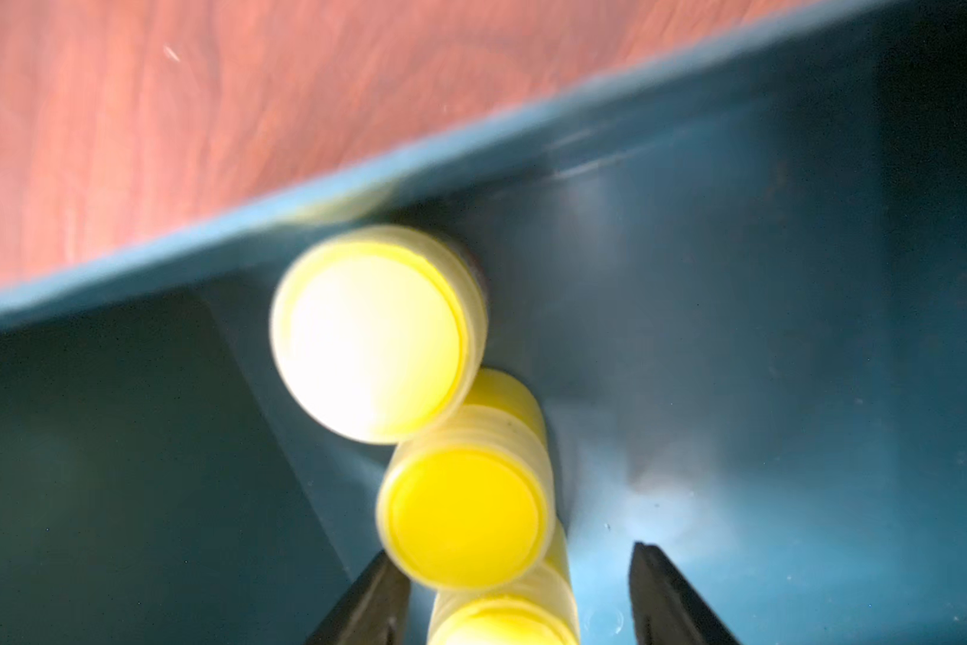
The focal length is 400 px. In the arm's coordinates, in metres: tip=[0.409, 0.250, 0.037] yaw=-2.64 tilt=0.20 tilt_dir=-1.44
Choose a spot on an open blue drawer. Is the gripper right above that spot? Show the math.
Open blue drawer: at (833, 304)
Spot straight below the gripper: (523, 572)
Offset right in the picture ≈ 0.079 m
Offset up in the picture ≈ 0.057 m
Picture right, in the arm's axes = (cos(yaw), sin(yaw)) = (cos(-2.64), sin(-2.64)) = (-0.877, -0.481)
Picture up, in the arm's axes = (-sin(yaw), cos(yaw)) = (0.481, -0.877)
Move = offset right · picture right + offset up · picture up = 0.079 · (-0.877, -0.481) + 0.057 · (0.481, -0.877) = (-0.042, -0.088) m
Target = tip + move = (0.409, 0.250) + (-0.042, -0.088) = (0.367, 0.162) m
Distance to move = √((-0.042)² + (-0.088)²) = 0.098 m
Lined up (within 0.02 m)? 0.098 ≥ 0.02, so no
